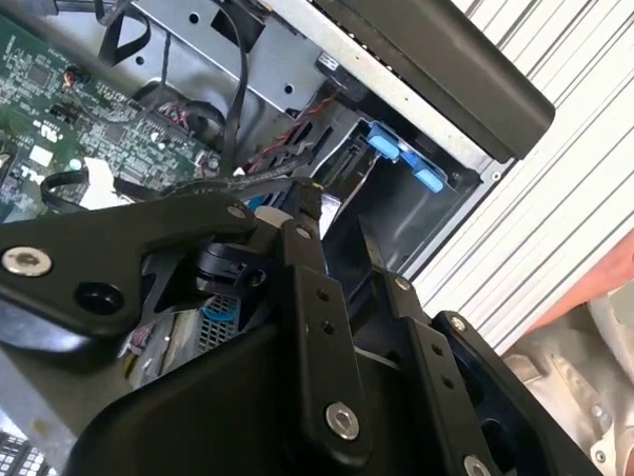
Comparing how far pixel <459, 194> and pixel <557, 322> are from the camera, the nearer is pixel <459, 194>.
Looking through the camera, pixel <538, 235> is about 43.3 centimetres away.
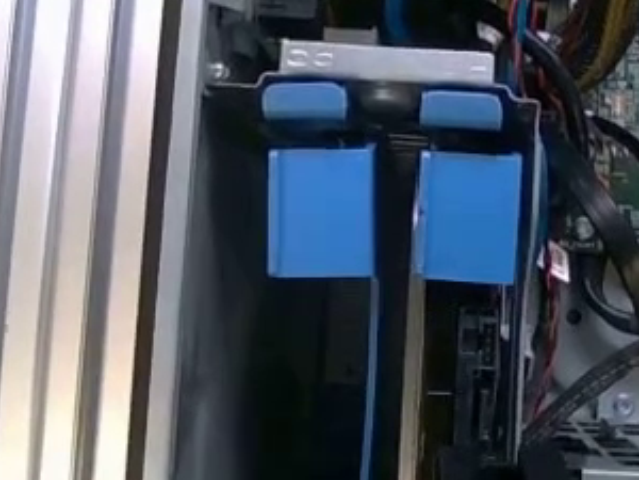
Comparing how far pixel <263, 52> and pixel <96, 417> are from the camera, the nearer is pixel <263, 52>.
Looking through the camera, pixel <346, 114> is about 17.0 centimetres away.
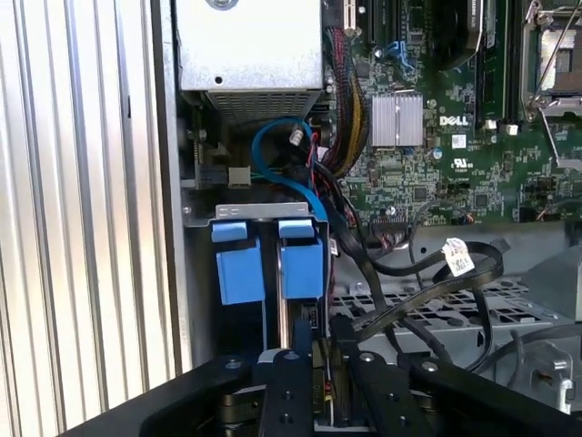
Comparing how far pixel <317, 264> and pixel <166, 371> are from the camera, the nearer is pixel <317, 264>.
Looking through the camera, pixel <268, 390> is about 9.1 centimetres away.
